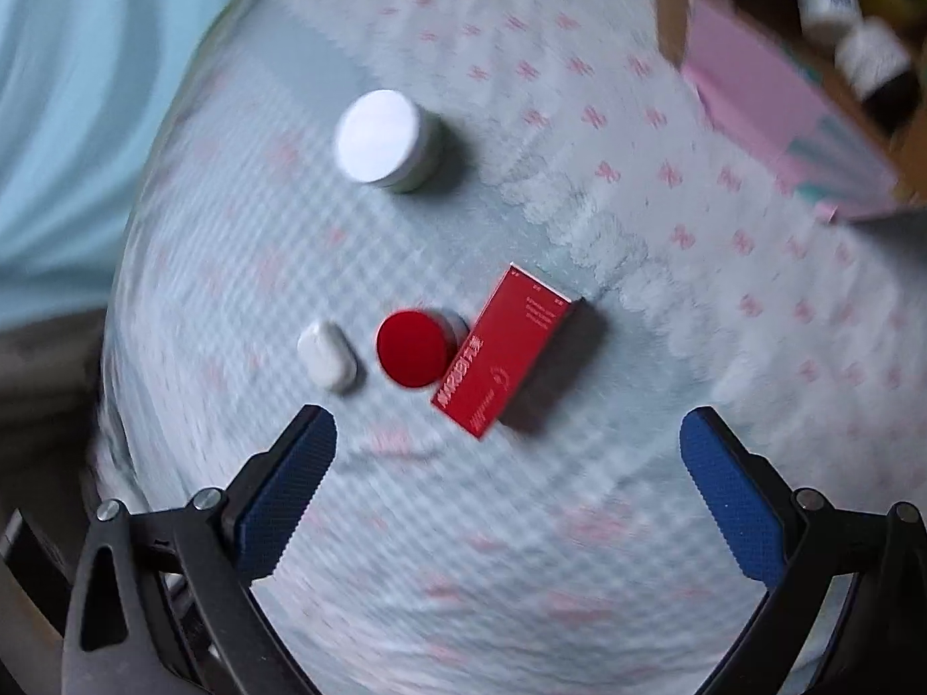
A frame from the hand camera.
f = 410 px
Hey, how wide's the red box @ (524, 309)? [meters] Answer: Best guess: 0.040 m.
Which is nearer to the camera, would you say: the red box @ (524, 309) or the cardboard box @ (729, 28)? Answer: Closer: the cardboard box
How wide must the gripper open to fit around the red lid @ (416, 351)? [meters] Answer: 0.052 m
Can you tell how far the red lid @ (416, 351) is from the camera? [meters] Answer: It's about 0.254 m away.
